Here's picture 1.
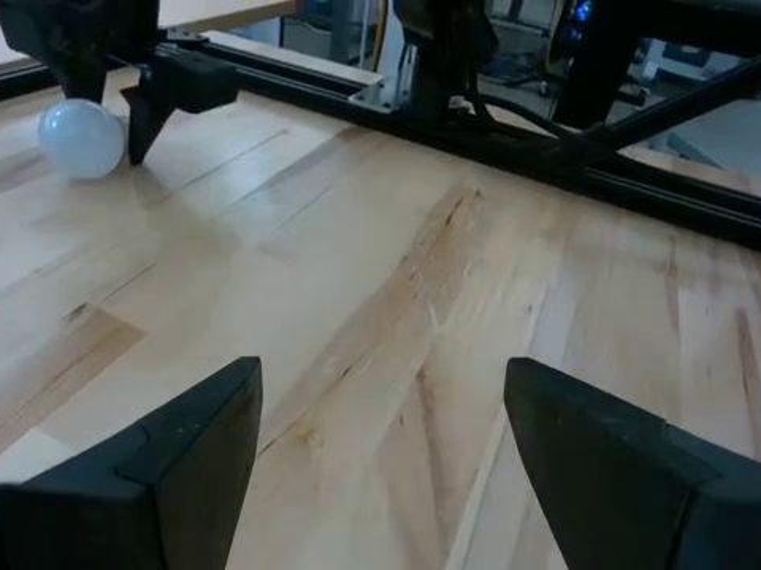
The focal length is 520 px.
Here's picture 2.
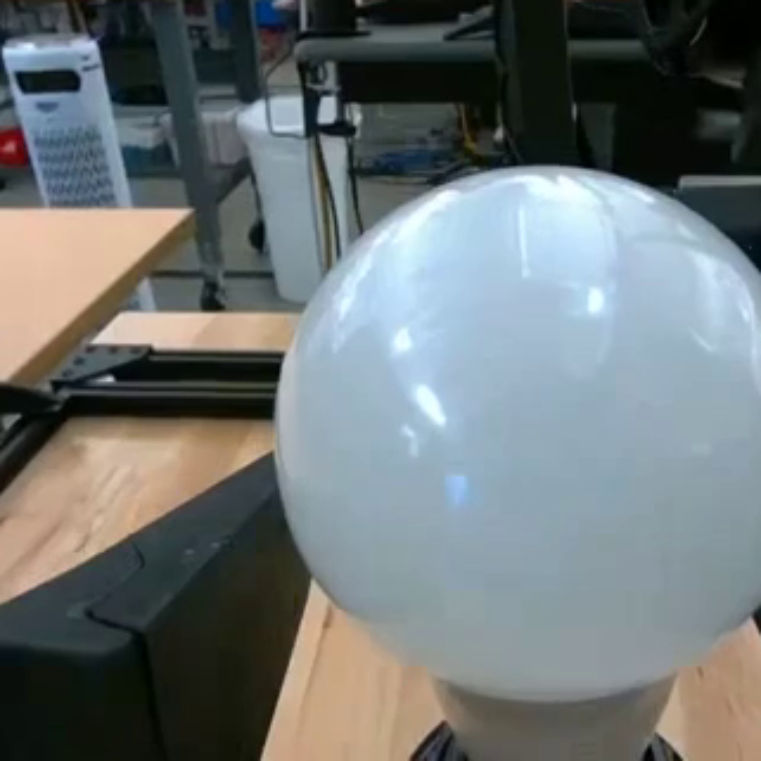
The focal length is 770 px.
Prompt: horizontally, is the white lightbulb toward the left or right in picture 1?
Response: left

